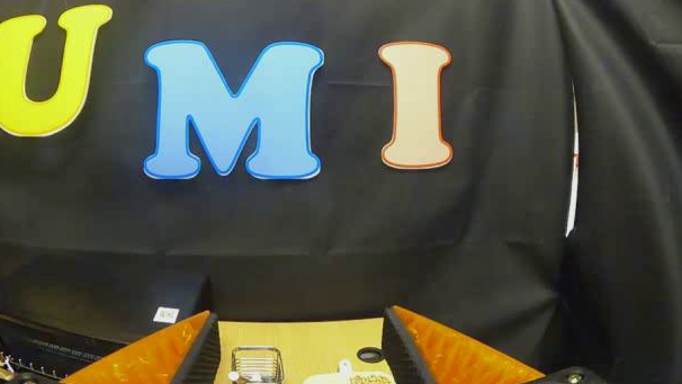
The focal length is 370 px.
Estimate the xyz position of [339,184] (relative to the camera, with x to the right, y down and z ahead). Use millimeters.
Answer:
(-3, -16, 671)

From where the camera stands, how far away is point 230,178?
63.0 centimetres

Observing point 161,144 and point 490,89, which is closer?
point 161,144

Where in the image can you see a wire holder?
(256, 380)

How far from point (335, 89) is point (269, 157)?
18.6 centimetres

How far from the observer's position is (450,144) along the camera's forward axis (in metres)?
0.70

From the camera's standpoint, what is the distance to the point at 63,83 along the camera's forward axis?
0.51 m

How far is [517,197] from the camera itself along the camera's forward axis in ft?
2.37

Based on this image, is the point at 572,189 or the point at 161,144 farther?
the point at 572,189

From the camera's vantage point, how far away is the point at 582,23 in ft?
1.92

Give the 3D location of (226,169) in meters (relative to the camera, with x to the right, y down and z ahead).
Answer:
(-0.205, -0.045, 0.624)

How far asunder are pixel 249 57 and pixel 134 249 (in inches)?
18.73

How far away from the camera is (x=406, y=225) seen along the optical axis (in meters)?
0.71

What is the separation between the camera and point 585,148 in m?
0.65

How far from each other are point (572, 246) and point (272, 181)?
68.7cm

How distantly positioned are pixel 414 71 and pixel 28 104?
2.587ft

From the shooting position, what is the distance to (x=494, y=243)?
744mm

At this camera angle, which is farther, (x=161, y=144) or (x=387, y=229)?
(x=387, y=229)
